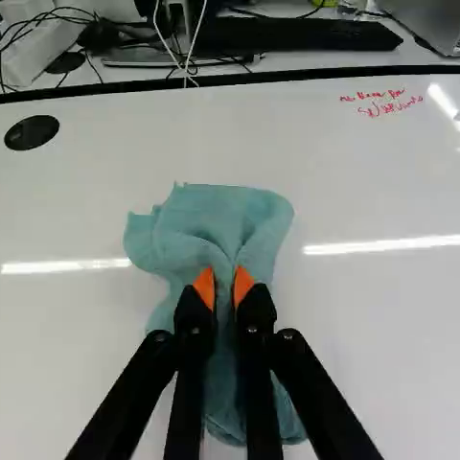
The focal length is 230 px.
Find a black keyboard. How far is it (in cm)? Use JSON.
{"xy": [222, 35], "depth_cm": 45.4}
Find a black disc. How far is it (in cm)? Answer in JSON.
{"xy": [34, 131], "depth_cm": 38.0}
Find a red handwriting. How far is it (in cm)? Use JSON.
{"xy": [376, 110], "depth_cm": 39.3}
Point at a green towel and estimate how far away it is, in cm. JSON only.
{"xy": [222, 227], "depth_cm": 21.3}
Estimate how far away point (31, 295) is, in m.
0.250
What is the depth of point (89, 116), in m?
0.398
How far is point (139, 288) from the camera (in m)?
0.253
